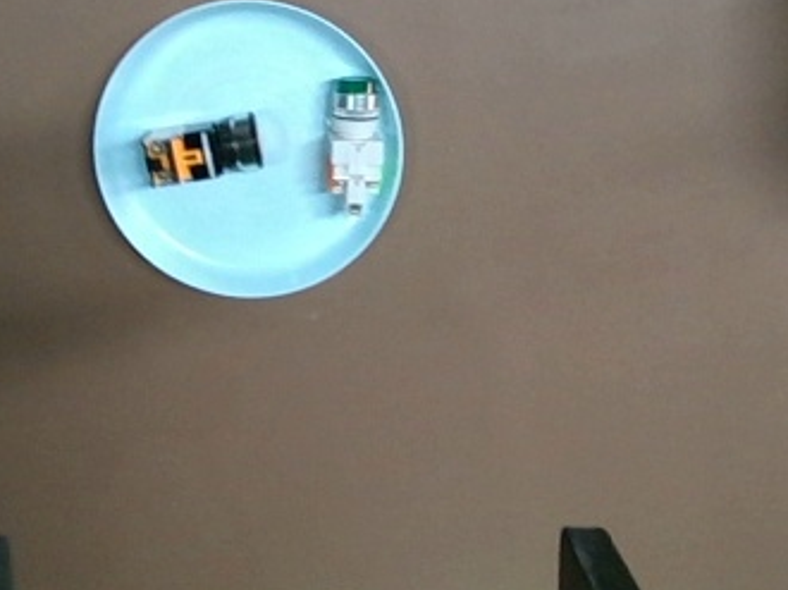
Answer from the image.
Before approaching the small white-and-green component, how far must I move horizontally and vertically to be lined up in cm? Answer: right by 1.1 centimetres, up by 6.6 centimetres
Tell me whether the pale blue plate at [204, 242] is left or right of the end effector. Answer: left
Looking at the image, how far left or right of the fingertips is the orange switch in cm? Answer: left by 7.8 centimetres
how far till the fingertips are even with the orange switch
Answer in cm. Answer: 38.8 centimetres
